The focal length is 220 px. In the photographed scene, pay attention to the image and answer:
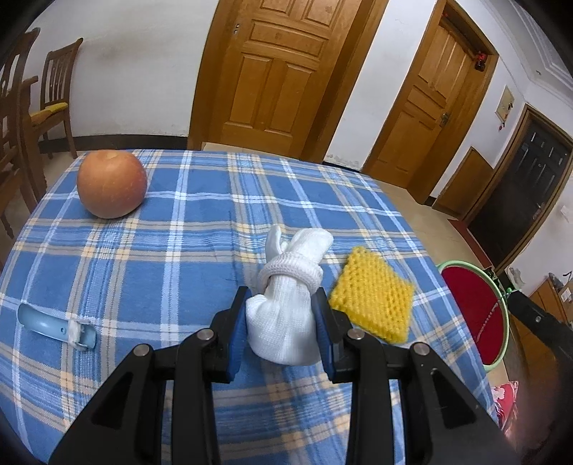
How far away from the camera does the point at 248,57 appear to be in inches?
43.85

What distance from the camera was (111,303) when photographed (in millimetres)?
120

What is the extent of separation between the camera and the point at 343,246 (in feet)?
0.780

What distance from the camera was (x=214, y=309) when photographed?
147 millimetres

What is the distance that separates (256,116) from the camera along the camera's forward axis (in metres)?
1.457

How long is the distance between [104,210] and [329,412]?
0.246m

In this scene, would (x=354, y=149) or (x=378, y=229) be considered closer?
(x=378, y=229)

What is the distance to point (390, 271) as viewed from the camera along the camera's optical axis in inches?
8.08

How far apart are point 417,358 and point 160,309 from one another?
0.155m

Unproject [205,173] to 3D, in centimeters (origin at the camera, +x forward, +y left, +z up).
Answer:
(26.2, 10.2, 8.2)

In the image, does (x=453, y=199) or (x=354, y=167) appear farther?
(x=453, y=199)

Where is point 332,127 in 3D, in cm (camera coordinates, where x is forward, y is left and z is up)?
(137.5, -33.9, 76.0)

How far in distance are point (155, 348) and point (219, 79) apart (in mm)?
1633

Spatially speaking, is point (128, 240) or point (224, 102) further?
point (224, 102)

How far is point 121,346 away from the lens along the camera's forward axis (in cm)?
10.3

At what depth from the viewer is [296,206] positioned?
0.870 feet

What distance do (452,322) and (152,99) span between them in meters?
1.641

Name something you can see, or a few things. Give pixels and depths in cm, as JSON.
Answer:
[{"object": "sock", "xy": [287, 304], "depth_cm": 10.0}]
